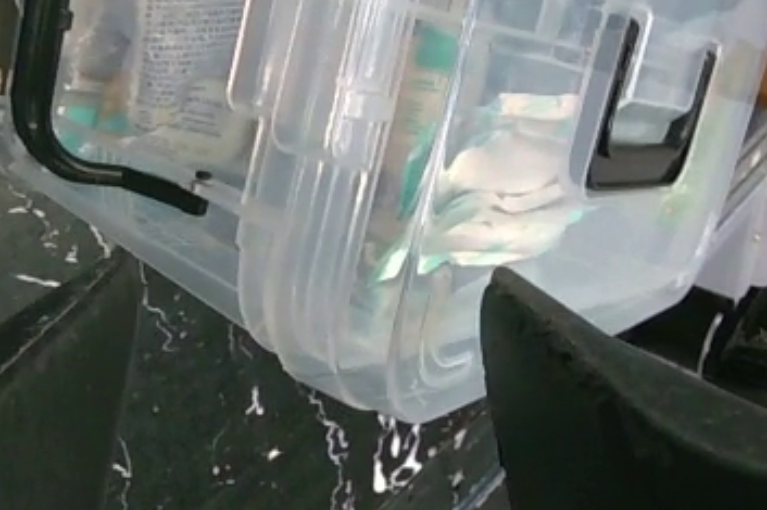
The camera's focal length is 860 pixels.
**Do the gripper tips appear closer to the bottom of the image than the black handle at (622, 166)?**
yes

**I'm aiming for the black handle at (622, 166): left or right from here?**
right

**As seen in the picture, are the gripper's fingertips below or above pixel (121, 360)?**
above

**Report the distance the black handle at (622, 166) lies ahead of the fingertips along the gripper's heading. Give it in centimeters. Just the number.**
7.6

